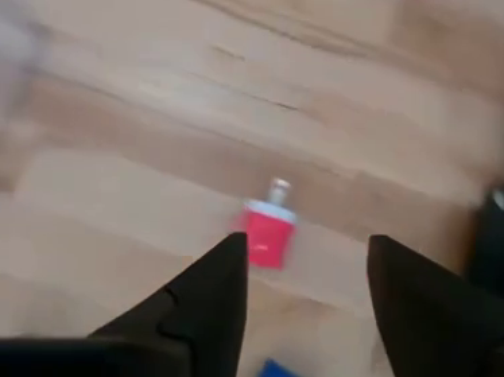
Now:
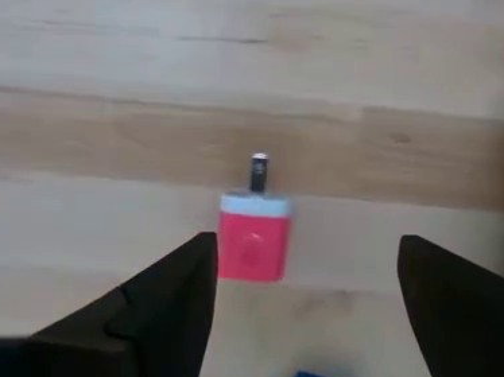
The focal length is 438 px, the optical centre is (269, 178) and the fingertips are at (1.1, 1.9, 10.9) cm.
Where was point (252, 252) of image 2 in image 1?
[265, 241]
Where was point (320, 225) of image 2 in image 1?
[311, 246]
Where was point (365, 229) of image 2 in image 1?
[341, 258]
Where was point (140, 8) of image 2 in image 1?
[220, 69]
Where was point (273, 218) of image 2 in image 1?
[284, 222]
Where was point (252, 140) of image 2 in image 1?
[274, 172]
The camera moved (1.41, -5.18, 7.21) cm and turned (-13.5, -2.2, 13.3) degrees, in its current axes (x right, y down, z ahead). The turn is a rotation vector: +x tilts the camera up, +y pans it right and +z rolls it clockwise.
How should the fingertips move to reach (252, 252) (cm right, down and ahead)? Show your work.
In image 1: (265, 241)
Lens distortion: small
Without the rotation = (265, 241) rotated by (13.5, 2.2, -13.3) degrees = (284, 135)
Disparity in y = 135 - 252 = -117 px
Pixels from centre = 135 - 178 = -43 px
Depth = (focal length * move down - pixels from centre * move ahead) / disparity = (438 * (-5.18) - (-43) * 7.21) / (-117) = (-2268.84 - (-310.03)) / (-117) = -1958.81 / (-117) = 16.7 cm
Right of the camera = (x - centre x) * depth / focal length = (252 - 269) * 16.7 / 438 = -0.6 cm
Down from the camera = (y - centre y) * depth / focal length = (252 - 178) * 16.7 / 438 = 2.8 cm
From the fingertips = (right, down, depth) - fingertips = (-0.6, 2.8, 16.7) - (1.1, 1.9, 10.9) = (-1.7, 0.9, 5.8) cm
If I closed now, would that point be between the fingertips? no
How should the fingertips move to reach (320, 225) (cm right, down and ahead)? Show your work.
In image 1: (311, 246)
Lens distortion: small
Without the rotation = (311, 246) rotated by (13.5, 2.2, -13.3) degrees = (330, 130)
Disparity in y = 130 - 225 = -95 px
Pixels from centre = 130 - 178 = -48 px
Depth = (focal length * move down - pixels from centre * move ahead) / disparity = (438 * (-5.18) - (-48) * 7.21) / (-95) = (-2268.84 - (-346.08)) / (-95) = -1922.76 / (-95) = 20.2 cm
Right of the camera = (x - centre x) * depth / focal length = (320 - 269) * 20.2 / 438 = 2.4 cm
Down from the camera = (y - centre y) * depth / focal length = (225 - 178) * 20.2 / 438 = 2.2 cm
From the fingertips = (right, down, depth) - fingertips = (2.4, 2.2, 20.2) - (1.1, 1.9, 10.9) = (1.3, 0.3, 9.3) cm
If I closed now, would that point be between the fingertips? no
